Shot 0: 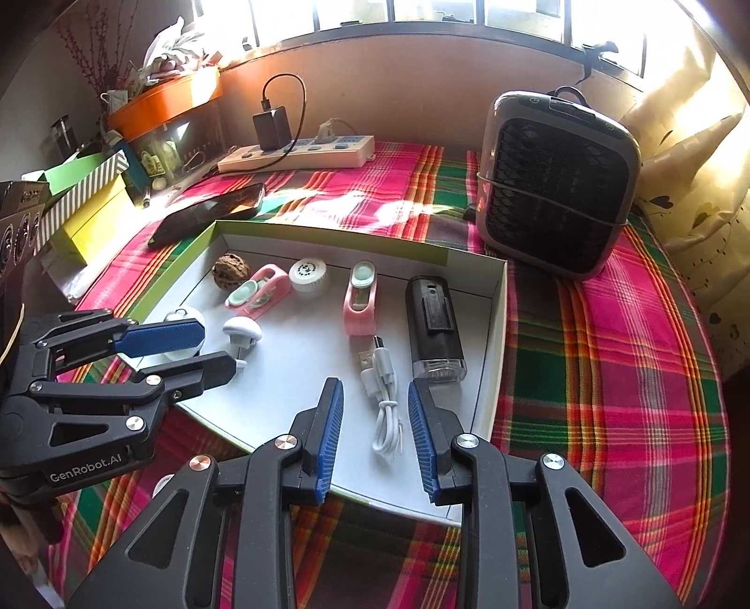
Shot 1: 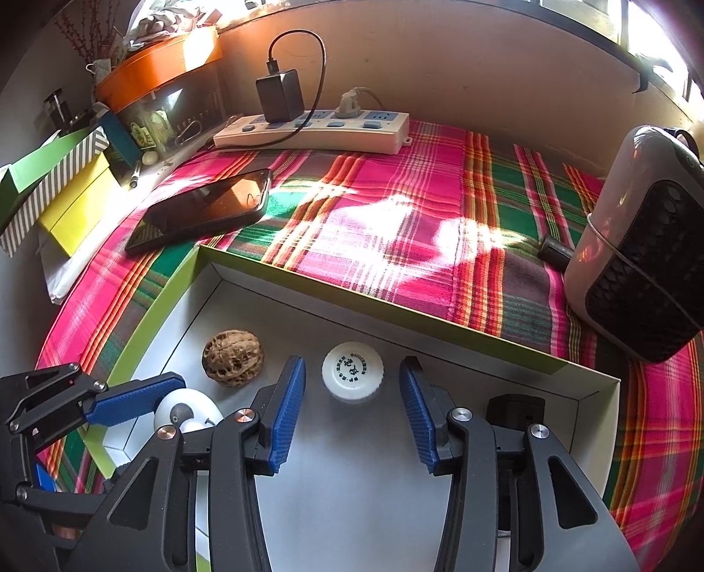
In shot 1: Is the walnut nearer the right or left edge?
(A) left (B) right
A
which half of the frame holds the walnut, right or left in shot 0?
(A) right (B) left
B
